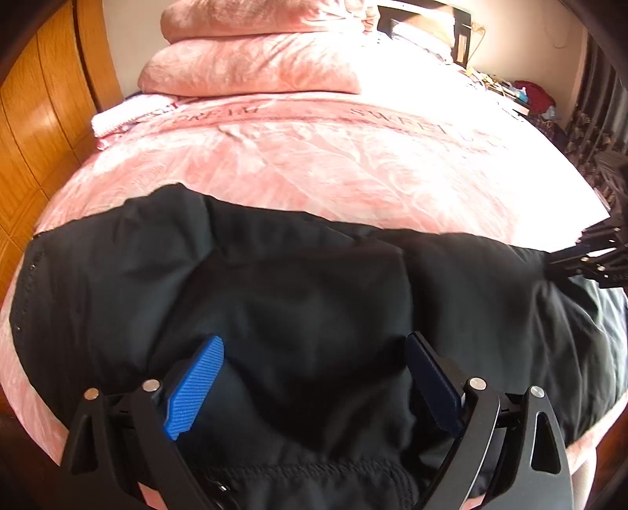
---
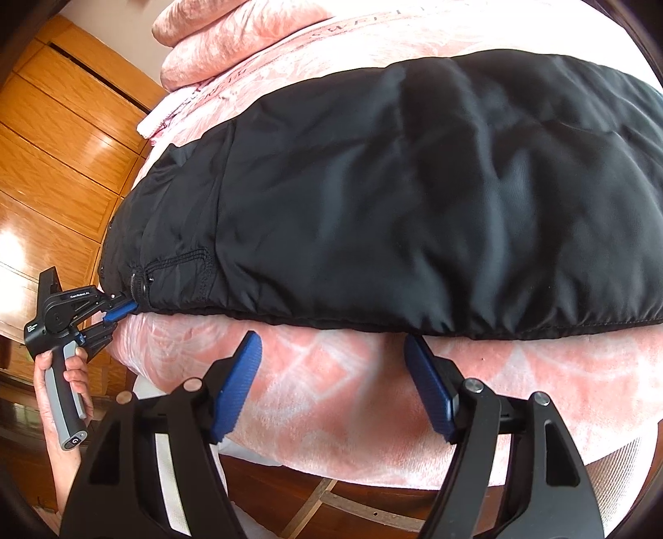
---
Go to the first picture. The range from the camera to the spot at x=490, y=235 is twenty-one centimetres.
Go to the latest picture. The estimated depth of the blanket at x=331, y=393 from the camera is twelve centimetres.
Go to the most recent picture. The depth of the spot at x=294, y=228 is thirteen centimetres.
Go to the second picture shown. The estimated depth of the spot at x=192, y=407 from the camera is six centimetres.
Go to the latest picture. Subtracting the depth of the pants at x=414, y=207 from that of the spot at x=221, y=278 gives five centimetres.
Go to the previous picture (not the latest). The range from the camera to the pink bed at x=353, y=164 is twenty-six centimetres.
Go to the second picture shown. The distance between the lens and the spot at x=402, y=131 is thirteen centimetres.
